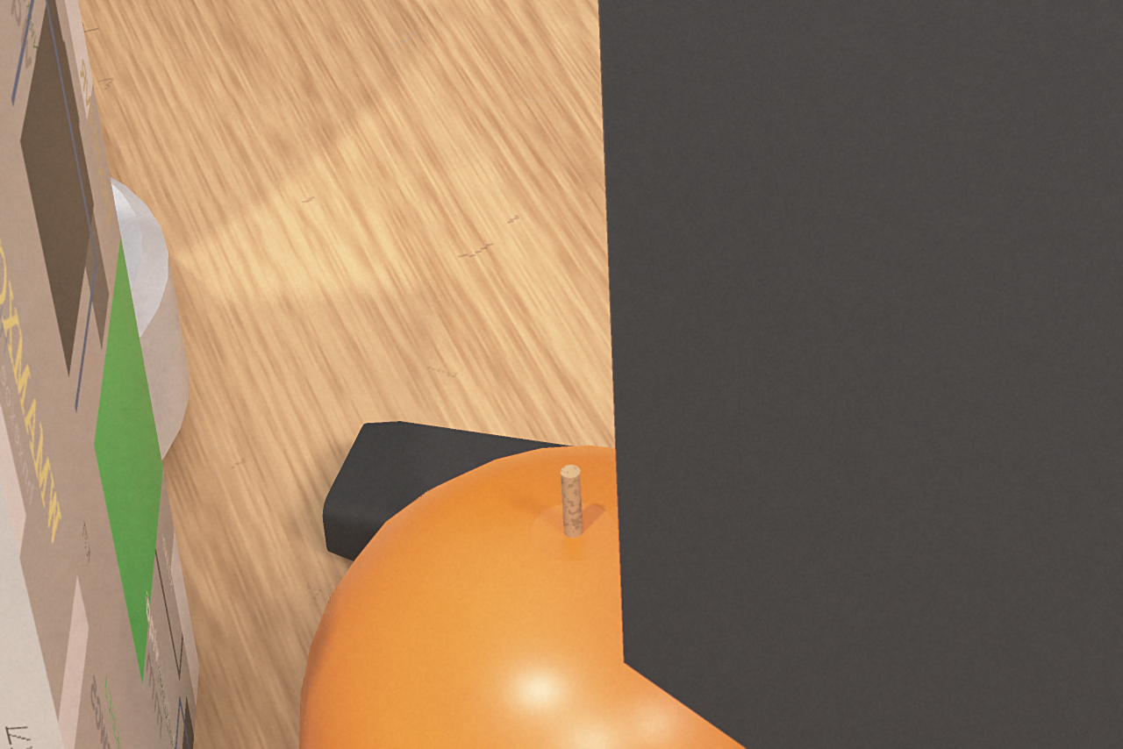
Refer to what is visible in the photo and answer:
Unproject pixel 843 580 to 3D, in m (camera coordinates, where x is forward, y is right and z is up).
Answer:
(0.239, 0.026, -0.019)

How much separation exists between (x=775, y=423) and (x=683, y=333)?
0.01m

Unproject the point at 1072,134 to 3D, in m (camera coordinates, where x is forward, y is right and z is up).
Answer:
(0.191, 0.037, 0.018)

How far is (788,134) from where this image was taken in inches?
8.47

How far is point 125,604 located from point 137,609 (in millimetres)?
11

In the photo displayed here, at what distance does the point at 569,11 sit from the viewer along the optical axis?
1.877 feet

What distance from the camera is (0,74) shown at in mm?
284

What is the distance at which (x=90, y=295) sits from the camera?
1.100 ft

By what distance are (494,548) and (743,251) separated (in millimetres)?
115

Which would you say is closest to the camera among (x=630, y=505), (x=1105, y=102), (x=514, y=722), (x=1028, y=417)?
(x=1105, y=102)

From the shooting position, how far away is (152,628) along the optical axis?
1.212ft

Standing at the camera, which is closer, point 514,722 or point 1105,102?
point 1105,102

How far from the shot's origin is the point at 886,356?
8.63 inches

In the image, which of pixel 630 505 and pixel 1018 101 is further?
pixel 630 505

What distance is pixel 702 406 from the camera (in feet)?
0.80

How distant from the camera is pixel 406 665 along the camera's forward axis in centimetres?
32.9

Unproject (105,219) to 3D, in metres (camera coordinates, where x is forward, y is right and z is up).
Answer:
(0.352, -0.061, 0.021)

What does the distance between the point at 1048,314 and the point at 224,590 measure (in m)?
0.25

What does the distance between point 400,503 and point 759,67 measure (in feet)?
0.73

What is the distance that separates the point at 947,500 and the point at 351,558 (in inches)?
8.79

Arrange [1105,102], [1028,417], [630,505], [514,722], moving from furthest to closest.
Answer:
1. [514,722]
2. [630,505]
3. [1028,417]
4. [1105,102]

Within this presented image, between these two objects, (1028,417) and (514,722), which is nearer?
(1028,417)

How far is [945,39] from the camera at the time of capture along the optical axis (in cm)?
19.6
